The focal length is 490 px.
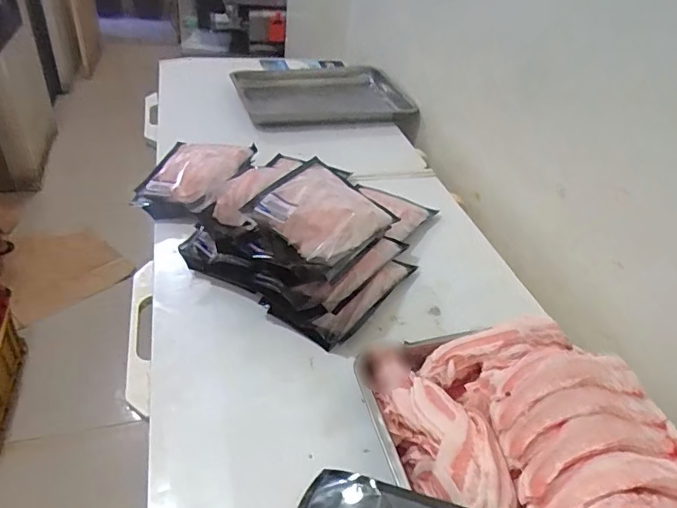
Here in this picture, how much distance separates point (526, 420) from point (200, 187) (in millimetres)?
715

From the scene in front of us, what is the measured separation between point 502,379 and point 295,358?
29.0cm

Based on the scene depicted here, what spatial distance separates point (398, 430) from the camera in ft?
1.964

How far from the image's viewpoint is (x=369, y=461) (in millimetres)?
602

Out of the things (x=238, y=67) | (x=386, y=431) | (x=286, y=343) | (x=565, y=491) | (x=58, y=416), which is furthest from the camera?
(x=58, y=416)

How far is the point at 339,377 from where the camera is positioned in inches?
27.40

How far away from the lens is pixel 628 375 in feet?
2.086

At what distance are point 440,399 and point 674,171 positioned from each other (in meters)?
0.534

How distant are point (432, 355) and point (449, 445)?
145 mm

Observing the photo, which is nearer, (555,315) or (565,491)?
(565,491)

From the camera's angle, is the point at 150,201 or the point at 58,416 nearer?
the point at 150,201

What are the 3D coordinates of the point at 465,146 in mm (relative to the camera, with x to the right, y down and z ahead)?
(297, -251, 1142)

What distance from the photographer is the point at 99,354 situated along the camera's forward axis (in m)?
1.924

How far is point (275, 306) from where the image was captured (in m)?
0.737

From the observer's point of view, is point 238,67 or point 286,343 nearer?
point 286,343

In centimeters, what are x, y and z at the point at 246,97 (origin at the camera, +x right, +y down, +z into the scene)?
(-26.5, -45.1, 141.1)

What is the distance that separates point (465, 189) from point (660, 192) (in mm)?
418

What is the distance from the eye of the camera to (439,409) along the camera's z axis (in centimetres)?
59.8

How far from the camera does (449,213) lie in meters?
1.003

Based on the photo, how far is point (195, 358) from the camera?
2.352ft

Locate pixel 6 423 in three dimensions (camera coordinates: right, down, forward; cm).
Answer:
(-108.7, 55.5, 160.0)

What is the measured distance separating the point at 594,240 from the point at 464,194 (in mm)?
335

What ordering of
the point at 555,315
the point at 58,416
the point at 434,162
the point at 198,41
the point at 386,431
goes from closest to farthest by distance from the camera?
the point at 386,431 < the point at 555,315 < the point at 434,162 < the point at 58,416 < the point at 198,41
